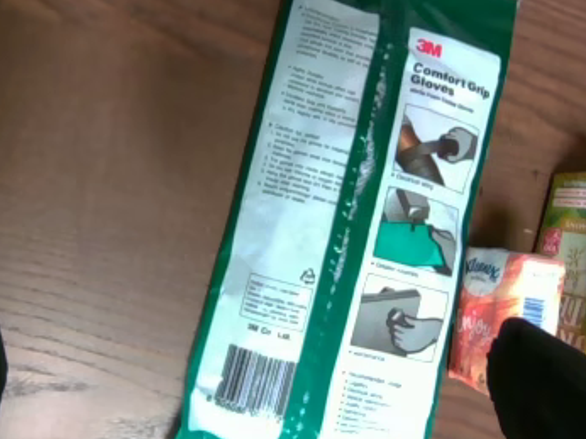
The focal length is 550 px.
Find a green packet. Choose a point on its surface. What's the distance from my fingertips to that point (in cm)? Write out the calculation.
Where the fingertips would meet: at (237, 348), depth ≈ 9.5 cm
Green packet: at (319, 348), depth ≈ 28.4 cm
Ahead = object depth - fingertip depth = 28.4 - 9.5 = 18.9 cm
Right of the fingertips ≈ 4.0 cm
Down from the fingertips ≈ 6.7 cm
Distance = sqrt(ahead^2 + right^2 + down^2) = sqrt(18.9^2 + 4.0^2 + 6.7^2) = 20.4 cm
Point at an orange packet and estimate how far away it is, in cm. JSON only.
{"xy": [512, 282], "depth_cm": 27.2}
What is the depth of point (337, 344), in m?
0.286
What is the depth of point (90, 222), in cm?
28.9
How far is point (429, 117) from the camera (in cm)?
30.7
